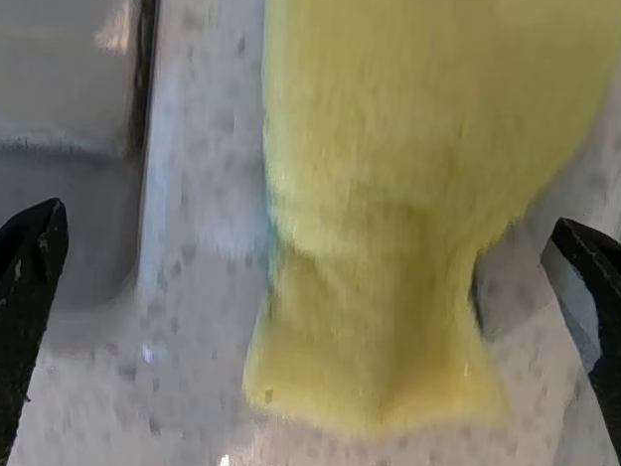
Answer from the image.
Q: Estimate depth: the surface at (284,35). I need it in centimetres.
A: It's 12.1 cm away.
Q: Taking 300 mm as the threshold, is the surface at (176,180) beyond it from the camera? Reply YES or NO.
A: NO
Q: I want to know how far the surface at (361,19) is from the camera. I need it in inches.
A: 4.8 in from the camera.
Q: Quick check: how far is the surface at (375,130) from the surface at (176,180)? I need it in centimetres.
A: Around 4.1 cm.
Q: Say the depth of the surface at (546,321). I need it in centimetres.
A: It's 14.7 cm away.
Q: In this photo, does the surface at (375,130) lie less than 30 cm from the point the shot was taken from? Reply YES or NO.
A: YES
